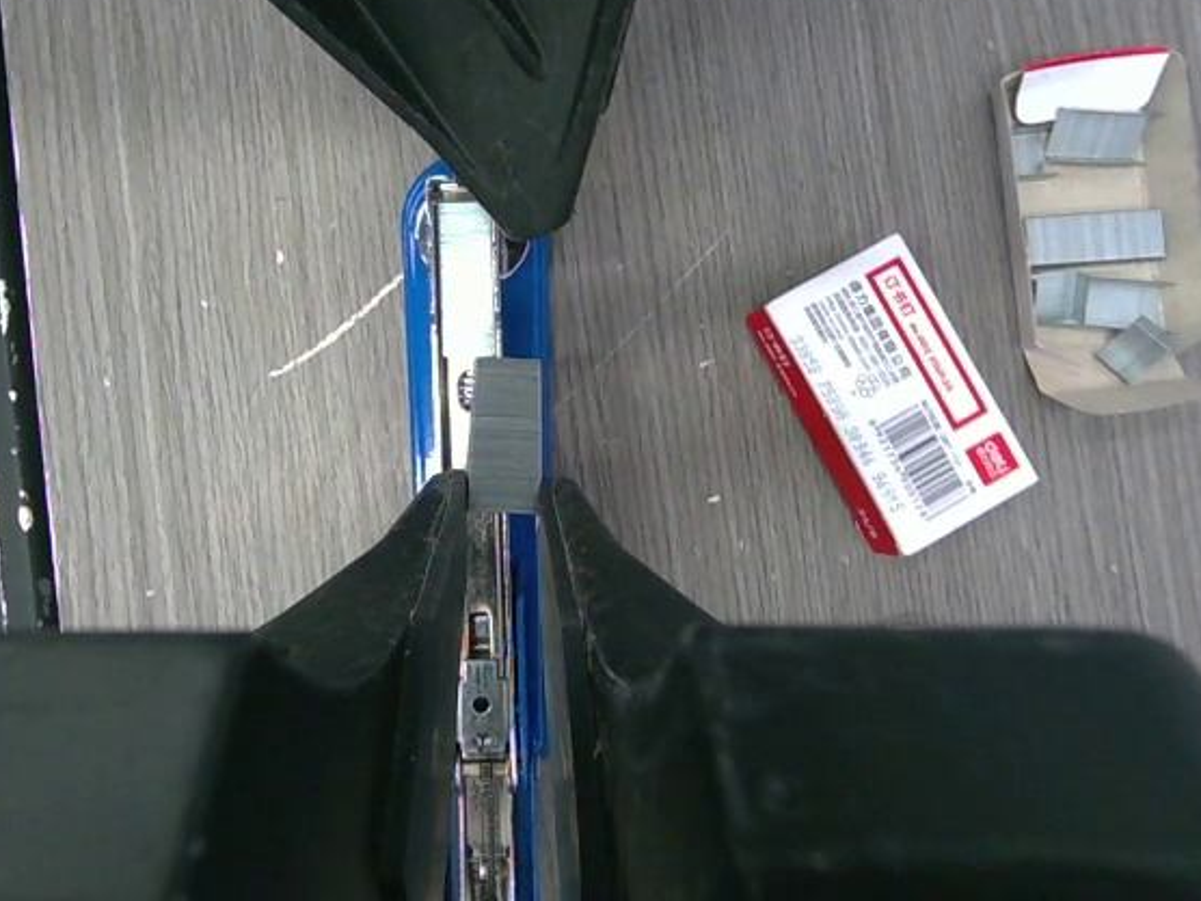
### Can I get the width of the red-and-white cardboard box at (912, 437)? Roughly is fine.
4 centimeters

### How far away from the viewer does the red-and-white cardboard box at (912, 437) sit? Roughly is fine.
20 centimeters

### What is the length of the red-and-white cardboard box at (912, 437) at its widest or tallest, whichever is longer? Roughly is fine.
7 centimeters

